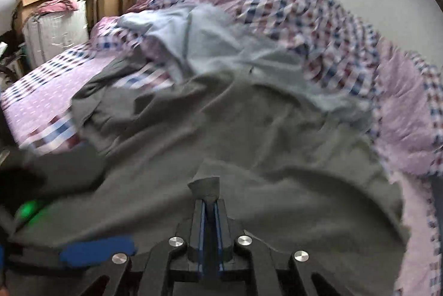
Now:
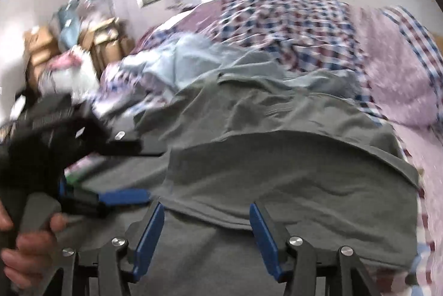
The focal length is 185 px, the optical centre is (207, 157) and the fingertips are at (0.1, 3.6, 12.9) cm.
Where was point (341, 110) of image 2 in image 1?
[366, 155]
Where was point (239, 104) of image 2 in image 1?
[277, 124]
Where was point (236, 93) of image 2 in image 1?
[271, 105]
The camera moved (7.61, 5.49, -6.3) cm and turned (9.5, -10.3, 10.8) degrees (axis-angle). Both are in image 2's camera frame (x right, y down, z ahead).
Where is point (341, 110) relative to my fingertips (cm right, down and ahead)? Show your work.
In image 1: (366, 155)
Lens distortion: too large to triangulate
Depth ≈ 23.6 cm
Right of the camera ≈ 21.8 cm
Down from the camera ≈ -7.7 cm
From the fingertips = (right, down, depth) - fingertips = (21.8, -7.7, 23.6) - (0.1, 3.6, 12.9) = (21.7, -11.3, 10.7) cm
Is that point where the fingertips would close? no
